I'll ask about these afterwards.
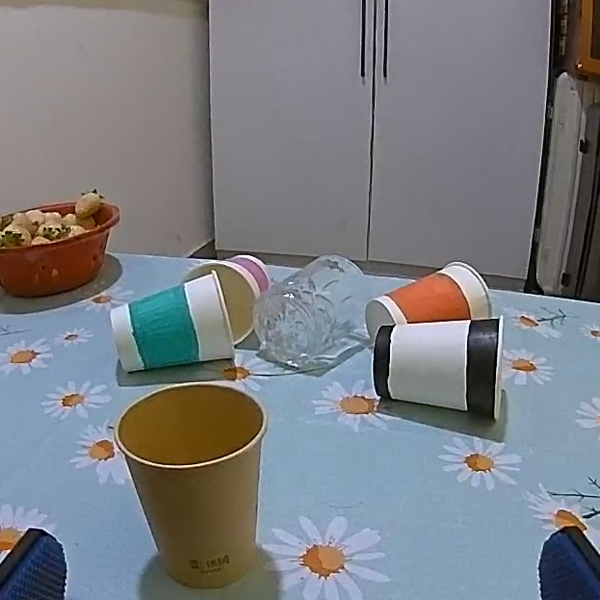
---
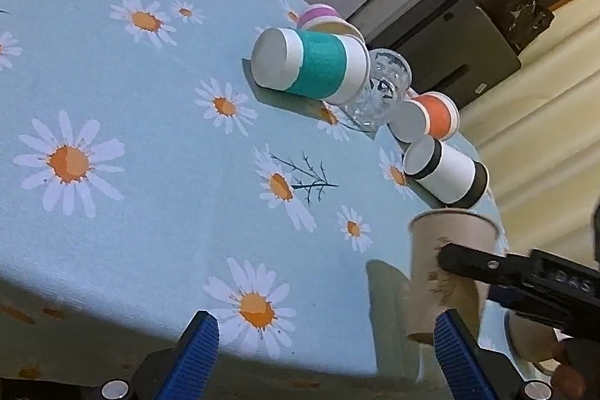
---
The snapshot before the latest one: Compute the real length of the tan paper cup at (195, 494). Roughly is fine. 4 in end to end.
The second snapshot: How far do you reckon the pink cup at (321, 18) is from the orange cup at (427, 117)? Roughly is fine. Around 7 in.
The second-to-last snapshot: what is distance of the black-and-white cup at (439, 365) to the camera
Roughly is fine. It's 16 in away.
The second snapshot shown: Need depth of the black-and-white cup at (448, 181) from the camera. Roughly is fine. Around 16 in.
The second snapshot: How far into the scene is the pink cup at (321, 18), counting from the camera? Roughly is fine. 13 in or so.
